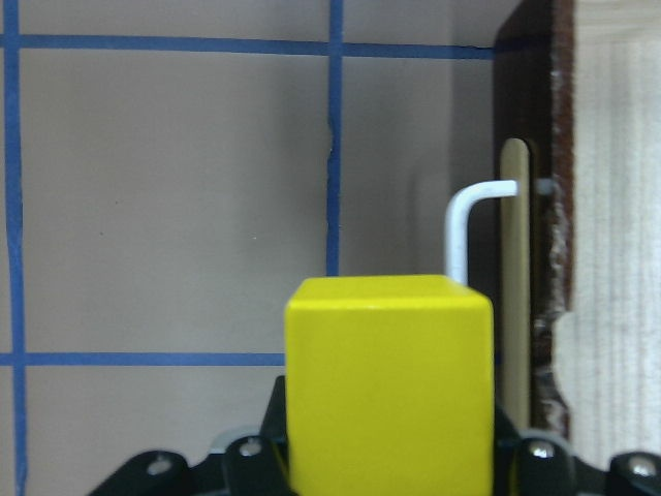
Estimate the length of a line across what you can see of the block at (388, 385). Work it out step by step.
True size ≈ 4.9 cm
Edge pixels: (286, 385), (493, 385)
Size in the image = 493 - 286 = 207 px
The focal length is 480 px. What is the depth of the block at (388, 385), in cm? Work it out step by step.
Depth = focal length * true size / size in the image = 480 * 4.9 / 207 = 11.4 cm
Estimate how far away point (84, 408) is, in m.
0.378
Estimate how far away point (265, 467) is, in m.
0.101
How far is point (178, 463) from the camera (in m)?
0.103
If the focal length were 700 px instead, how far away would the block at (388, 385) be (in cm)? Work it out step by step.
Depth = focal length * true size / size in the image = 700 * 4.9 / 207 = 16.6 cm
